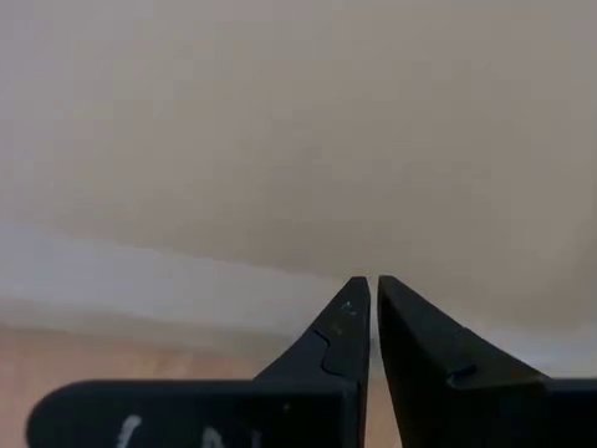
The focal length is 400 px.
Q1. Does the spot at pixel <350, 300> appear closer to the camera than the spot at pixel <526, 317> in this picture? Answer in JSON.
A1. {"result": true}

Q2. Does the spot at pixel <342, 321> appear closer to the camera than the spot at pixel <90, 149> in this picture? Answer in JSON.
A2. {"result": true}

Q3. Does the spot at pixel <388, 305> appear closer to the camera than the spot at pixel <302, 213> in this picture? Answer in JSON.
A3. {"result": true}

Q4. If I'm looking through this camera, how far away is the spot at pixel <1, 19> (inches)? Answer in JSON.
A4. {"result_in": 4.8}

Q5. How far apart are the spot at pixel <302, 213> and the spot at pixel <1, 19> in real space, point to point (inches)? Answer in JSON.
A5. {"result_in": 4.0}

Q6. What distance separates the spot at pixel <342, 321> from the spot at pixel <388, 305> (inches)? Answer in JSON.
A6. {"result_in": 0.6}

